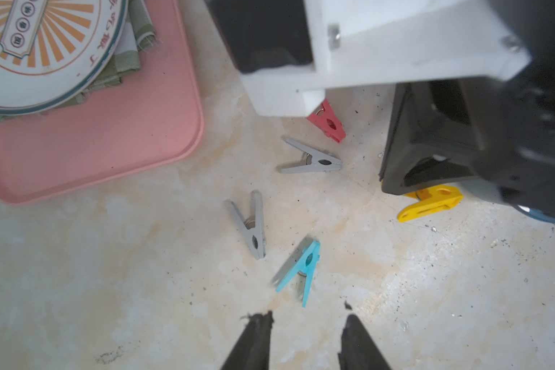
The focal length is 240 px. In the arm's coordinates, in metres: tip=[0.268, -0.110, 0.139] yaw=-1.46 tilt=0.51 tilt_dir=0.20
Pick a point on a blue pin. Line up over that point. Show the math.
Blue pin: at (304, 266)
Going straight down, the gripper lands at: (303, 249)
Gap right in the image ≈ 0.001 m
Gap up in the image ≈ -0.013 m
Image right, in the arm's axes = (cos(yaw), sin(yaw)) = (cos(-1.46), sin(-1.46)) = (0.111, -0.994)
Image up, in the arm's axes = (-sin(yaw), cos(yaw)) = (0.994, 0.111)
Move = gap right × image right + gap up × image up = 0.001 × (0.111, -0.994) + (-0.013) × (0.994, 0.111) = (-0.013, -0.002) m
Target = tip + move = (0.268, -0.110) + (-0.013, -0.002) = (0.255, -0.112) m
Distance to move = √((-0.013)² + (-0.002)²) = 0.013 m
Lined up already (within 0.02 m)? 0.013 < 0.02, so yes
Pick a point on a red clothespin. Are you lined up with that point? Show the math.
Red clothespin: at (323, 117)
Going straight down, the gripper lands at: (303, 249)
Gap right in the image ≈ 0.019 m
Gap up in the image ≈ 0.109 m
Image right, in the arm's axes = (cos(yaw), sin(yaw)) = (cos(-1.46), sin(-1.46)) = (0.111, -0.994)
Image up, in the arm's axes = (-sin(yaw), cos(yaw)) = (0.994, 0.111)
Move = gap right × image right + gap up × image up = 0.019 × (0.111, -0.994) + 0.109 × (0.994, 0.111) = (0.110, -0.007) m
Target = tip + move = (0.268, -0.110) + (0.110, -0.007) = (0.378, -0.117) m
Distance to move = √(0.110² + (-0.007)²) = 0.110 m
Lined up (within 0.02 m)? 0.110 ≥ 0.02, so no
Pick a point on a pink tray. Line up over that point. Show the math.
Pink tray: at (135, 129)
Going straight down, the gripper lands at: (303, 249)
Gap right in the image ≈ -0.159 m
Gap up in the image ≈ 0.104 m
Image right, in the arm's axes = (cos(yaw), sin(yaw)) = (cos(-1.46), sin(-1.46)) = (0.111, -0.994)
Image up, in the arm's axes = (-sin(yaw), cos(yaw)) = (0.994, 0.111)
Move = gap right × image right + gap up × image up = -0.159 × (0.111, -0.994) + 0.104 × (0.994, 0.111) = (0.086, 0.170) m
Target = tip + move = (0.268, -0.110) + (0.086, 0.170) = (0.354, 0.060) m
Distance to move = √(0.086² + 0.170²) = 0.191 m
Lined up already (within 0.02 m)? 0.191 ≥ 0.02, so no
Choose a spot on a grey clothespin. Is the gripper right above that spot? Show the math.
Grey clothespin: at (251, 227)
Going straight down, the gripper lands at: (303, 249)
Gap right in the image ≈ -0.046 m
Gap up in the image ≈ 0.018 m
Image right, in the arm's axes = (cos(yaw), sin(yaw)) = (cos(-1.46), sin(-1.46)) = (0.111, -0.994)
Image up, in the arm's axes = (-sin(yaw), cos(yaw)) = (0.994, 0.111)
Move = gap right × image right + gap up × image up = -0.046 × (0.111, -0.994) + 0.018 × (0.994, 0.111) = (0.013, 0.048) m
Target = tip + move = (0.268, -0.110) + (0.013, 0.048) = (0.281, -0.062) m
Distance to move = √(0.013² + 0.048²) = 0.050 m
Lined up (within 0.02 m)? 0.050 ≥ 0.02, so no
